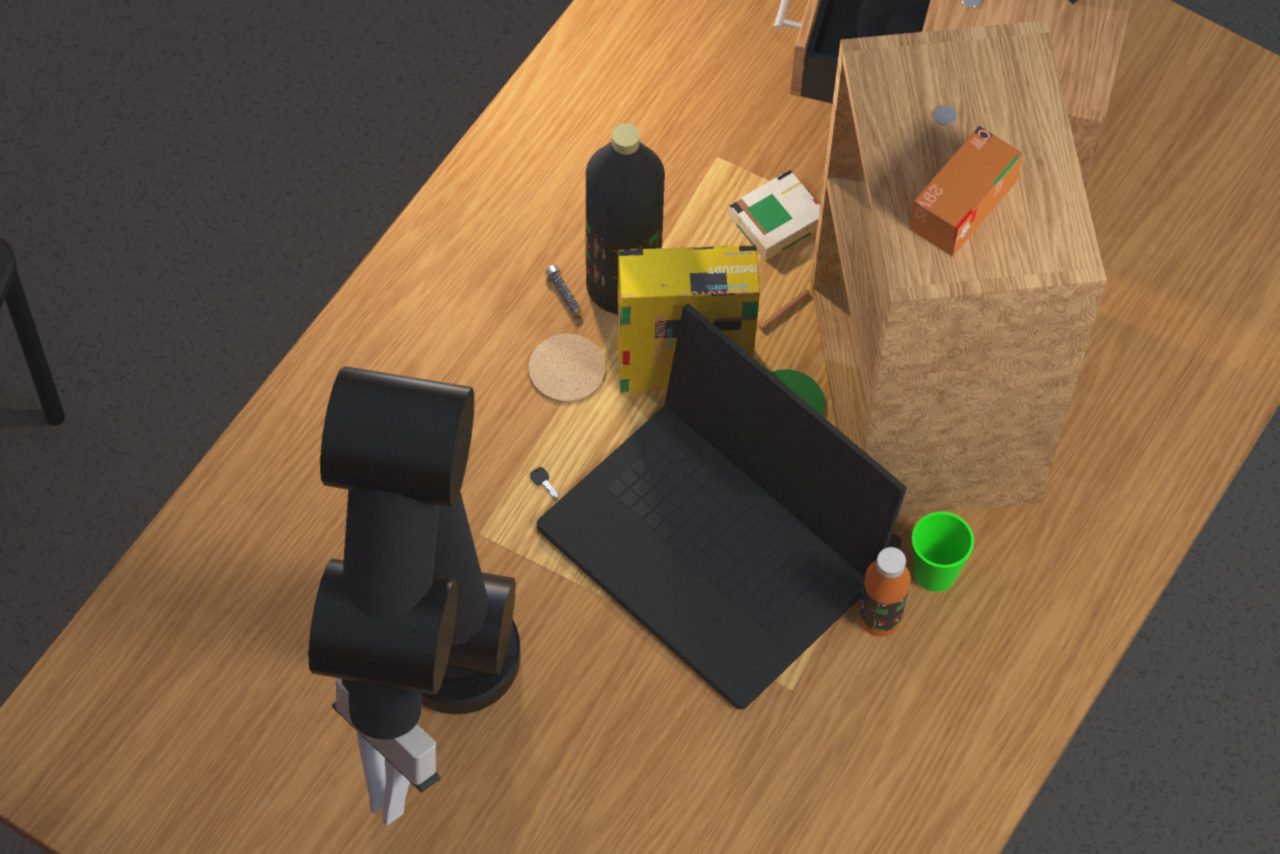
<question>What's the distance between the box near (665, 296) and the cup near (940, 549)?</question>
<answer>42 cm</answer>
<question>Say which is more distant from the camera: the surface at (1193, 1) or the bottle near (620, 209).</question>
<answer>the surface at (1193, 1)</answer>
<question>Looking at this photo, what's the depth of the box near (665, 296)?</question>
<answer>324 cm</answer>
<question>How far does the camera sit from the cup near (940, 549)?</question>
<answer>332 cm</answer>
